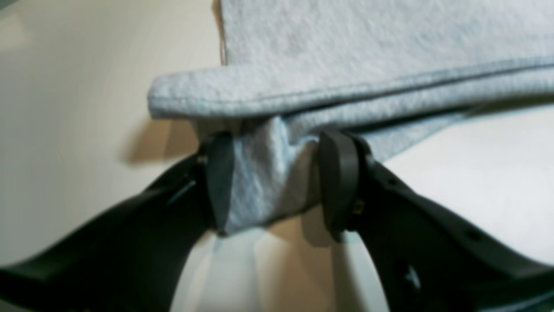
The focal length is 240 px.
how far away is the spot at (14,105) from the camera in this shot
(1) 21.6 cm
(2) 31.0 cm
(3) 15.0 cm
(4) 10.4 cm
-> 3
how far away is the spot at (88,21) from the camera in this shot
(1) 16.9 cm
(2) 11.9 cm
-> 1
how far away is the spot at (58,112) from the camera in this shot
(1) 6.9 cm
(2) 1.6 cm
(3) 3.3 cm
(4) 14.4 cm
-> 4
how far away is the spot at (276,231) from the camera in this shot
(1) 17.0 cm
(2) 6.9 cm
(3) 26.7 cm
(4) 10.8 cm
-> 4
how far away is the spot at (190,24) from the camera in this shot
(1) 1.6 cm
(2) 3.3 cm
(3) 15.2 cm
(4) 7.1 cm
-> 3
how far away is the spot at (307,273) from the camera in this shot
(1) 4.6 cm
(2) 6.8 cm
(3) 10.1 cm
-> 3
